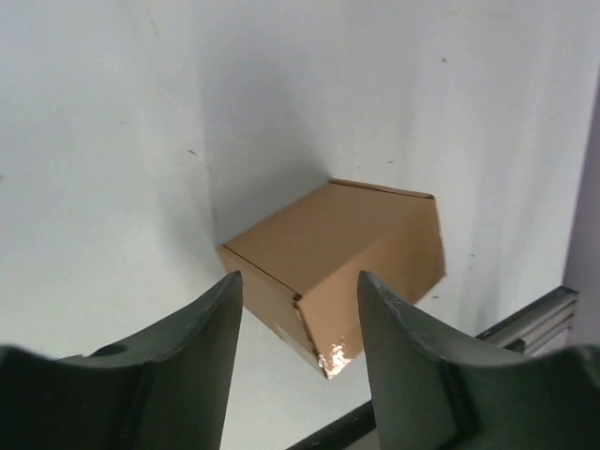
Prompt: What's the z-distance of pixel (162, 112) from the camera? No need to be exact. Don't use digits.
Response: Twenty-two centimetres.

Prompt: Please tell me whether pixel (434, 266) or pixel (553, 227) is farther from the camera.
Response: Pixel (553, 227).

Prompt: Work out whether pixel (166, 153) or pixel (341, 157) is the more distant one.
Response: Pixel (341, 157).

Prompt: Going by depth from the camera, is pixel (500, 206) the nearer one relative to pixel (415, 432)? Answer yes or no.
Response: No.

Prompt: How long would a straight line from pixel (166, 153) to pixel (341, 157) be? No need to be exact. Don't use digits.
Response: Fourteen centimetres.

